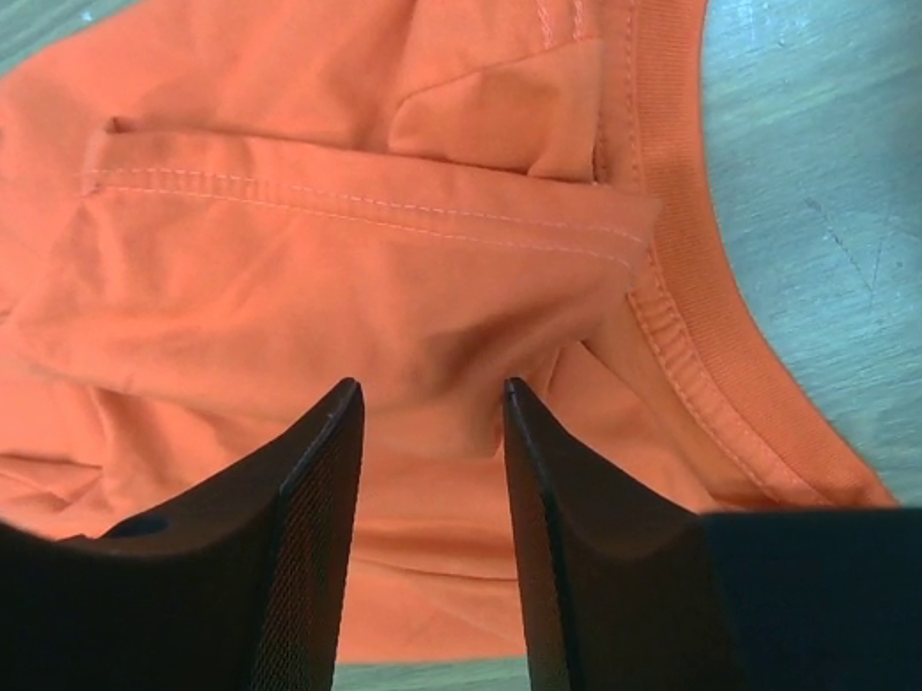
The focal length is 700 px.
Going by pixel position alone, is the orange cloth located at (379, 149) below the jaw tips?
no
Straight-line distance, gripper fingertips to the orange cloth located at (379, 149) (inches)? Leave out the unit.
2.6
